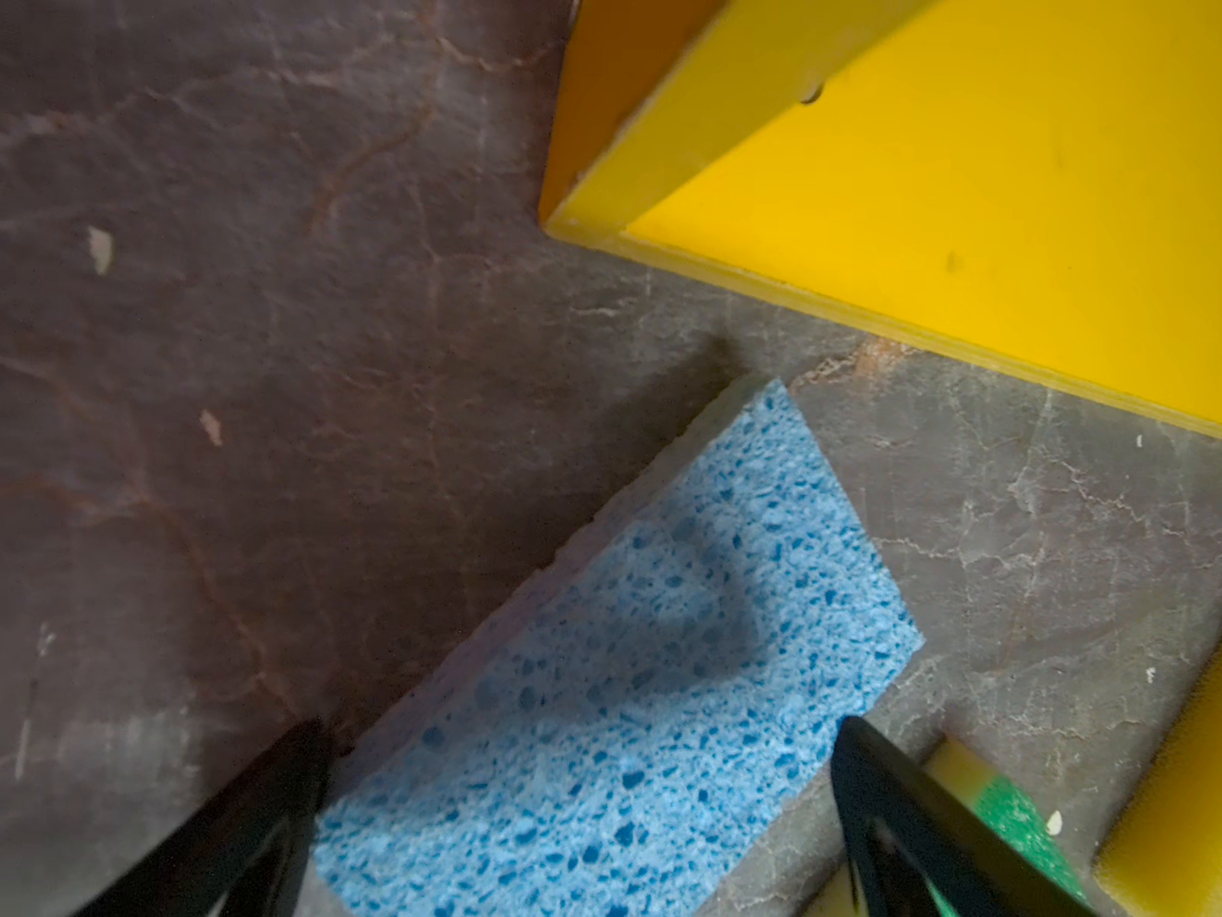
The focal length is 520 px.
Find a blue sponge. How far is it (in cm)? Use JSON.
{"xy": [580, 772], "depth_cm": 10.1}
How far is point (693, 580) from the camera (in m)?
0.103
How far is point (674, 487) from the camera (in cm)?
9.9
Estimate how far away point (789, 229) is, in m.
0.102
